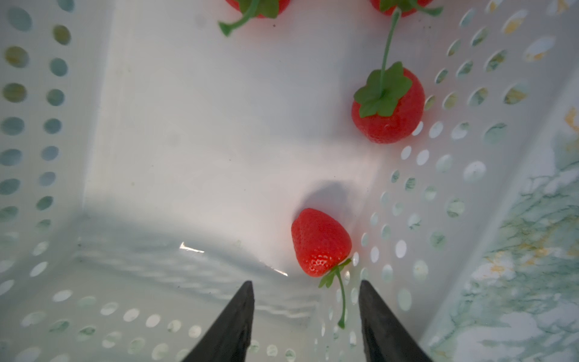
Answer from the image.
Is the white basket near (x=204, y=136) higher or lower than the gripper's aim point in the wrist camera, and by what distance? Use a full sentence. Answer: From the hand camera's perspective, the white basket near (x=204, y=136) is offset from the gripper centerline by 5.1 centimeters up.
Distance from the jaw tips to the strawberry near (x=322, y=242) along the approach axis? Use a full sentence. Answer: For the fingertips to be even with the strawberry near (x=322, y=242), the arm must advance 3.3 centimeters.
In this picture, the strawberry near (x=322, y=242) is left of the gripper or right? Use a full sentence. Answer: To center on the strawberry near (x=322, y=242), the arm must translate right.
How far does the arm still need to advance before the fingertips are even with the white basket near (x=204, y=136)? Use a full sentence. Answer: The gripper's remaining advance to be level with the white basket near (x=204, y=136) is 6.8 centimeters.
